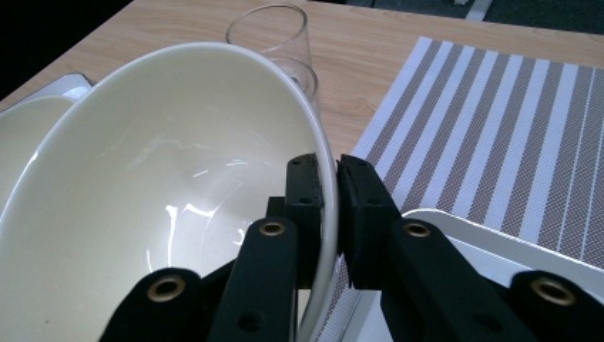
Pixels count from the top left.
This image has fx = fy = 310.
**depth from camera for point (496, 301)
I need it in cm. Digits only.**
5.0

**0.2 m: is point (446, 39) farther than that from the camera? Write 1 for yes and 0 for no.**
1

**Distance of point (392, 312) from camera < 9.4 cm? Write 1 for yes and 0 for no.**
1

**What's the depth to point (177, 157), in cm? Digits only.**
17.6

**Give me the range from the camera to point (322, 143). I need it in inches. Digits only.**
3.5

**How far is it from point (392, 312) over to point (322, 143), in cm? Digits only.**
4.7

